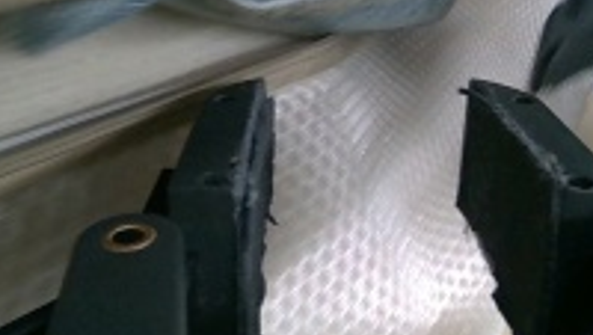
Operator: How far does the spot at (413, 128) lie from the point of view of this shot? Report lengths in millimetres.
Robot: Roughly 150 millimetres.
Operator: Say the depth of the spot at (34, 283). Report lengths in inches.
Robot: Roughly 3.5 inches.
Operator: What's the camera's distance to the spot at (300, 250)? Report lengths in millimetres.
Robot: Roughly 108 millimetres.
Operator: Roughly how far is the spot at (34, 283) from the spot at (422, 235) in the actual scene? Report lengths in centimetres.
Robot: Roughly 8.0 centimetres.
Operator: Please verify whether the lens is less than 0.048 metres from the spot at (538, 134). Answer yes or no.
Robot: No.
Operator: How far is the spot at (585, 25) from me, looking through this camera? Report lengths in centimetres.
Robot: Roughly 12.4 centimetres.
